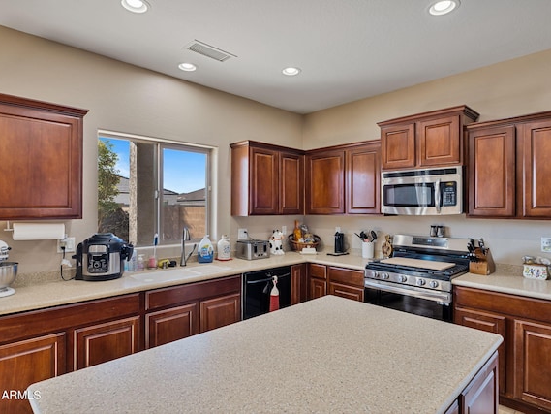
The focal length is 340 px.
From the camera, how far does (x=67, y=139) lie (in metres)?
2.43

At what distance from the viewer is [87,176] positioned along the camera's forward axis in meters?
2.82

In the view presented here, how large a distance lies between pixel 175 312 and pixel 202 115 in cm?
205

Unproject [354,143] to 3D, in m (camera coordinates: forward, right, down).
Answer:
(3.73, 0.89, -0.70)

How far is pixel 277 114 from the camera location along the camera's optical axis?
14.5 ft

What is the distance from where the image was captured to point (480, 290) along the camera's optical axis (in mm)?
2545

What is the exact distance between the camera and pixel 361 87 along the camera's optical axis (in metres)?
3.64

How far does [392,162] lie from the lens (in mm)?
3306

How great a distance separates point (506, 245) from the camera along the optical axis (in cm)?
291

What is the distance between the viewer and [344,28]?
8.03ft

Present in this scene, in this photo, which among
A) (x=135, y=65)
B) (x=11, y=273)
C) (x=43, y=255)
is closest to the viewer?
(x=11, y=273)

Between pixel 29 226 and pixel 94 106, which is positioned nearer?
pixel 29 226

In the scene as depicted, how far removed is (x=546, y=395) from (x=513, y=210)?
4.27 feet

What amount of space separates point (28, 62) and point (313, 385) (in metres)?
2.96

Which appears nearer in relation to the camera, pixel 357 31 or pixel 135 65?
pixel 357 31

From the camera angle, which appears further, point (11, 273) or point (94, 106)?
point (94, 106)

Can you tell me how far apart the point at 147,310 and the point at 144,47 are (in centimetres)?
208

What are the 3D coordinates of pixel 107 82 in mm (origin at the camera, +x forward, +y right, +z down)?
(2936, -1449, -1074)

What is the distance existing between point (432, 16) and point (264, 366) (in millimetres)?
2410

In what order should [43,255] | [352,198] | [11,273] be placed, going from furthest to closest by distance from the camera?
[352,198]
[43,255]
[11,273]

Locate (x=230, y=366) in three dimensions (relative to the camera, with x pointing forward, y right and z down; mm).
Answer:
(1193, -157, 562)

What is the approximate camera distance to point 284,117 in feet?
14.8

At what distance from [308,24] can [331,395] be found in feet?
7.68
